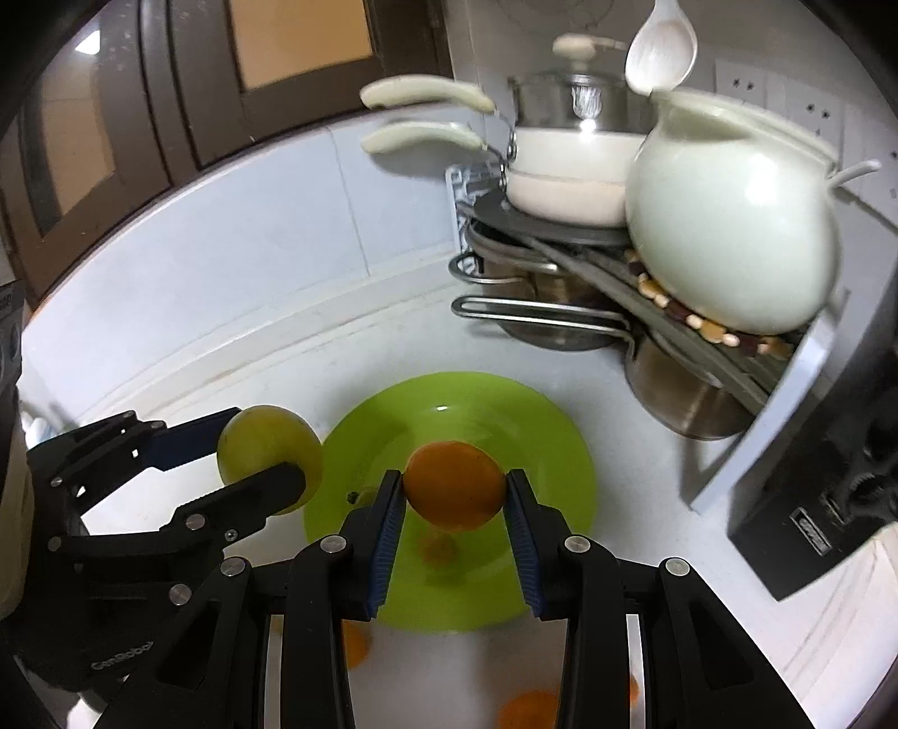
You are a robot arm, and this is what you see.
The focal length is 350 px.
What does the orange at pixel (453, 484) measure across, in inches? 1.3
